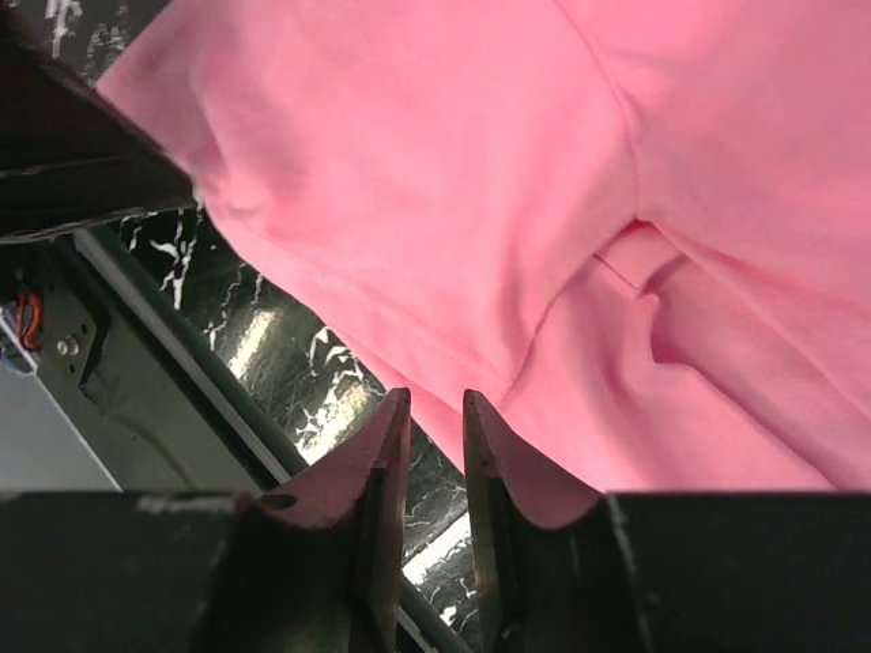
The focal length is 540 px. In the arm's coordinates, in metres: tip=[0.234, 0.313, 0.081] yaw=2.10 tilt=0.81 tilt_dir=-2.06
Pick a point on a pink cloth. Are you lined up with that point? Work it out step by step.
Pink cloth: at (581, 211)
Where the gripper would land if it went straight down: (518, 353)
Gap right in the image: about 0.027 m
Gap up in the image: about 0.052 m
Image right, in the arm's axes = (cos(yaw), sin(yaw)) = (cos(2.10), sin(2.10)) = (-0.505, 0.863)
Image up, in the arm's axes = (-sin(yaw), cos(yaw)) = (-0.863, -0.505)
Move = gap right * image right + gap up * image up = 0.027 * (-0.505, 0.863) + 0.052 * (-0.863, -0.505) = (-0.059, -0.003) m
New position = tip + move = (0.234, 0.313) + (-0.059, -0.003) = (0.175, 0.310) m
Distance to move = sqrt((-0.059)^2 + (-0.003)^2) = 0.059 m
Lined up (within 0.02 m)? 0.059 >= 0.02, so no
